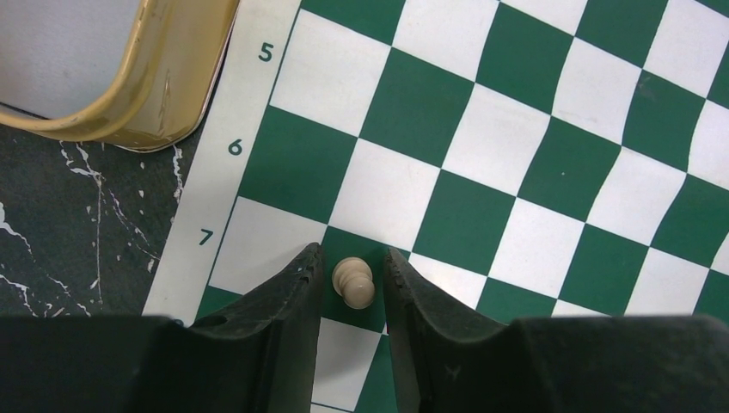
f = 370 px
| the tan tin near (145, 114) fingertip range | 86 millimetres |
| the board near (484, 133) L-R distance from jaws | right 55 millimetres |
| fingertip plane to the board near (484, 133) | 42 millimetres |
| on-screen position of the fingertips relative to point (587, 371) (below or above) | above |
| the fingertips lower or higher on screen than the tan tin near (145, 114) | lower |
